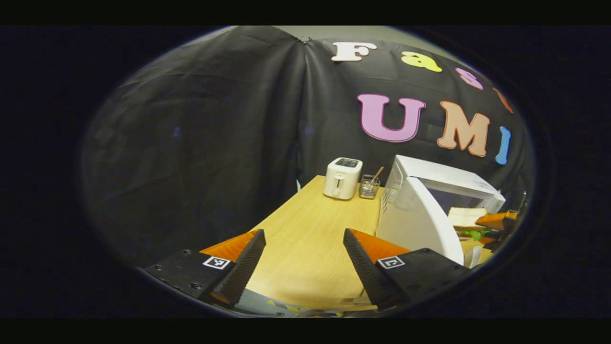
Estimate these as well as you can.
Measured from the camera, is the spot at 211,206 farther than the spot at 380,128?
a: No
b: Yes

a

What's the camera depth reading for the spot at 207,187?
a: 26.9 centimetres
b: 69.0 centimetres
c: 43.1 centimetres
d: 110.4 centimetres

c

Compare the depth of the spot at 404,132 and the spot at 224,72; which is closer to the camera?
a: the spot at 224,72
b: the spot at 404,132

a

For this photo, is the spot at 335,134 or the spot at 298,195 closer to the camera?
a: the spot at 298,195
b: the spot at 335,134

a

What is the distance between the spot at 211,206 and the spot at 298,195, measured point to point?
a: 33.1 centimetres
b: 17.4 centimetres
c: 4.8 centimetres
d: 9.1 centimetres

a

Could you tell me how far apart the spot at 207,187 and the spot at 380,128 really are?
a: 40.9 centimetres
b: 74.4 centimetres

b

